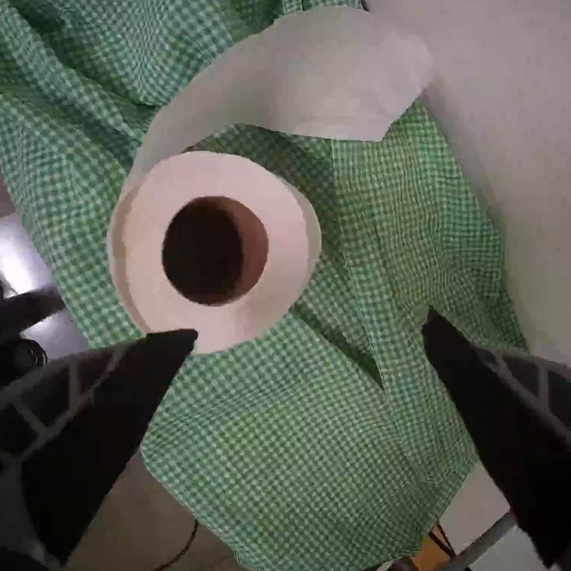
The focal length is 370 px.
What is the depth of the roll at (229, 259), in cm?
16.0
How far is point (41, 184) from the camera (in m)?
0.21
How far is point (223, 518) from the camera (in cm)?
25.6
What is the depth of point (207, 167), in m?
0.16
